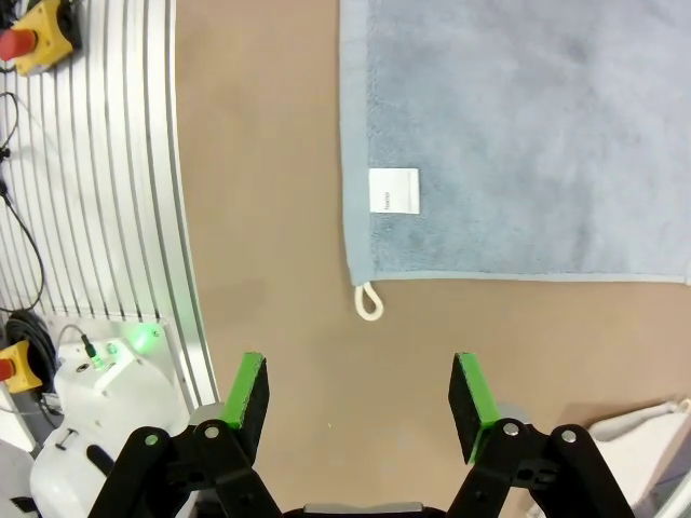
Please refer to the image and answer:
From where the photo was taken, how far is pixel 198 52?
0.766 feet

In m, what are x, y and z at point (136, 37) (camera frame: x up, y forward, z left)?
(0.264, 0.348, 0.242)

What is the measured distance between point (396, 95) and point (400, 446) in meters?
0.31

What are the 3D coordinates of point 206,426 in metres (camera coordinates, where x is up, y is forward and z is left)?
(-0.045, 0.099, 0.039)

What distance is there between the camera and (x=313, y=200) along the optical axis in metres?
0.27

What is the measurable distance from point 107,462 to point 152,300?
8.53 inches

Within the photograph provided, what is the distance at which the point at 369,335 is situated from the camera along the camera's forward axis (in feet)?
1.01

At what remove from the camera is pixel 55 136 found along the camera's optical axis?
39.5cm

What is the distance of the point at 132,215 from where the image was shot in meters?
0.43

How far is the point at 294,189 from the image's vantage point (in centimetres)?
26.8

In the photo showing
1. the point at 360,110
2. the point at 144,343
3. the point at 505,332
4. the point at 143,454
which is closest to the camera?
the point at 143,454

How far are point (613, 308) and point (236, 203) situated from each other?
0.33 metres

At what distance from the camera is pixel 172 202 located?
41.8 centimetres

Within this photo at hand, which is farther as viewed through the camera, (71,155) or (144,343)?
(144,343)

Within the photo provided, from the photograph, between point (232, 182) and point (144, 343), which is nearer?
point (232, 182)

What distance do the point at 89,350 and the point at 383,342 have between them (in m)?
0.41

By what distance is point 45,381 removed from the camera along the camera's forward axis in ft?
1.67

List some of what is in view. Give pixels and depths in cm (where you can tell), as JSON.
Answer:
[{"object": "yellow box", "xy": [32, 26]}, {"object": "blue towel", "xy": [518, 130], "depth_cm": 24.2}, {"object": "white label", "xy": [394, 191], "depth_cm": 26.4}]
